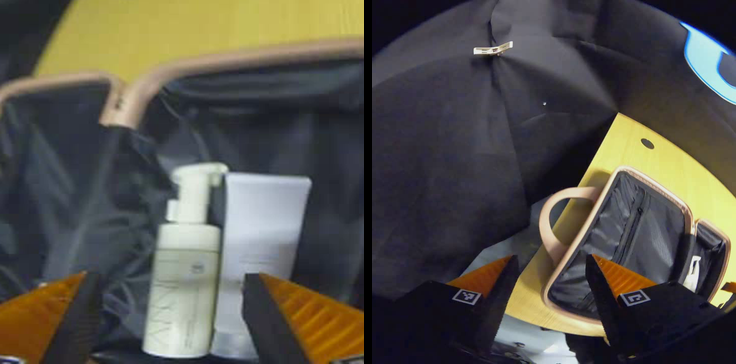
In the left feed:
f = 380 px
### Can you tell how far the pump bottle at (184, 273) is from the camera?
237 millimetres

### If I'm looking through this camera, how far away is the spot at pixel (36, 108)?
334 millimetres

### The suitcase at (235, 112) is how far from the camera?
281 millimetres

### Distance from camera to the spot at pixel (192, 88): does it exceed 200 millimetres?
yes

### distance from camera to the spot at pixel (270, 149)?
267 millimetres

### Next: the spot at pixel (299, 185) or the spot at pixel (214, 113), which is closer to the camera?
the spot at pixel (299, 185)

